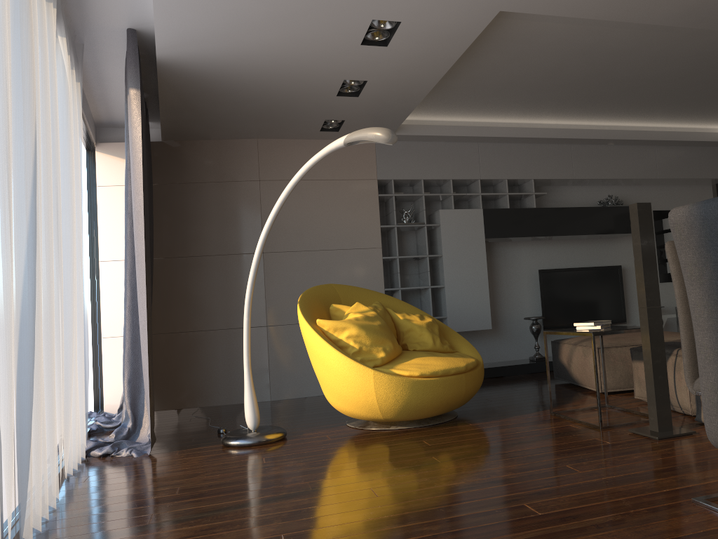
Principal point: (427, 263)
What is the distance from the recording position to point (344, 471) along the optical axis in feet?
9.91

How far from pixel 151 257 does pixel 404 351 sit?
2.59 meters

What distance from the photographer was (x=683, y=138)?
7.21 m

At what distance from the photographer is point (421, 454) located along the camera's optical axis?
3271 millimetres

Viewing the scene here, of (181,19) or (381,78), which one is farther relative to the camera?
(381,78)

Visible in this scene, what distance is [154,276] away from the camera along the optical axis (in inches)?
225

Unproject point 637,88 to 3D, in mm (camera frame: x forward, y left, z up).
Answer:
(5811, -1988, 1650)

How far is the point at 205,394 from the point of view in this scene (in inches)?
224

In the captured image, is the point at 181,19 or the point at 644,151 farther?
the point at 644,151

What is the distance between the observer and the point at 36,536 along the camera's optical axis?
2.38 metres

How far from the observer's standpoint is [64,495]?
2938 mm

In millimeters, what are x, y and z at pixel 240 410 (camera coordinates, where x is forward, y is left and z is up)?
(5284, 1601, -1263)

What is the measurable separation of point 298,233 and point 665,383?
376 centimetres

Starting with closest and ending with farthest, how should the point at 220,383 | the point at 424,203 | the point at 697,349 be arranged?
the point at 697,349 < the point at 220,383 < the point at 424,203

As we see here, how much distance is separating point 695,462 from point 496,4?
2.66m

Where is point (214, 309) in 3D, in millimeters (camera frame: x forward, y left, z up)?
(5757, 1985, -427)

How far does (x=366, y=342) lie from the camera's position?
3.99 metres

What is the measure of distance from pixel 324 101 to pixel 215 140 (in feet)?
4.78

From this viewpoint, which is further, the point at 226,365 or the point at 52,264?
the point at 226,365

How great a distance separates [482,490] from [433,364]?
59.6 inches

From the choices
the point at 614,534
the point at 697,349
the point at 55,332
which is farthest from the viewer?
the point at 55,332

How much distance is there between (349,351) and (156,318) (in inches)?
105

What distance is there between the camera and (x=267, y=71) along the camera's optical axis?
435 centimetres
